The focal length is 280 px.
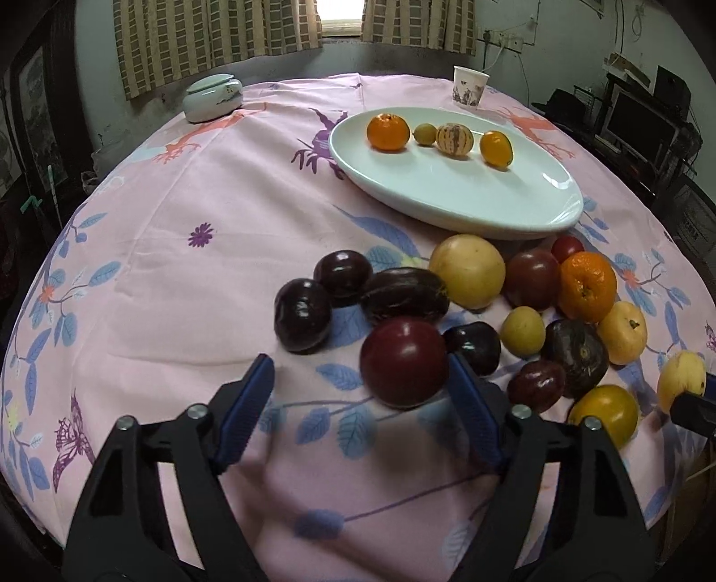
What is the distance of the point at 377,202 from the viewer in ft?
0.680

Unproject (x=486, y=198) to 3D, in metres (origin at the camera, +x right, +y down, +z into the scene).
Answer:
(0.113, -0.075, 0.215)

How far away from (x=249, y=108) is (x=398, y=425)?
0.591m

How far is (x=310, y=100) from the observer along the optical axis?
1.439 feet

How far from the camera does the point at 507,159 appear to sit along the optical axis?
0.783 ft

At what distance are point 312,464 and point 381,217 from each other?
0.541 ft

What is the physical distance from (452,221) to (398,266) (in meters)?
0.044

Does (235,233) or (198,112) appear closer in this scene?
(235,233)

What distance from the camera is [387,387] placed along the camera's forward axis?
3.92 inches

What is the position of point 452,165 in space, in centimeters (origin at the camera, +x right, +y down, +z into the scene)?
(9.6, -12.1, 25.1)

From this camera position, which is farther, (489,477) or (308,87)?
(308,87)

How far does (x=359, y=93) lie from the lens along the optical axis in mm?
456

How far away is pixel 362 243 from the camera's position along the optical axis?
0.179 meters

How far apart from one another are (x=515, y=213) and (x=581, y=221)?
0.098 metres

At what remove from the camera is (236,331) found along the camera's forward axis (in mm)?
142

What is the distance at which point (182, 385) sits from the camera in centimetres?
11.9

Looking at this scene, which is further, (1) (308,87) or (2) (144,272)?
(1) (308,87)

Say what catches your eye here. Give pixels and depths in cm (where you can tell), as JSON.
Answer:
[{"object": "pale yellow fruit", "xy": [680, 381]}, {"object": "white oval plate", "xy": [448, 202]}, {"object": "lidded ceramic jar", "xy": [213, 99], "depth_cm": 39.4}, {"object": "dark red plum", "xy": [405, 363], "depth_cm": 9.7}, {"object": "striped fruit", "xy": [454, 140], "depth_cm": 24.0}, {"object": "paper cup", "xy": [470, 87], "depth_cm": 38.6}]
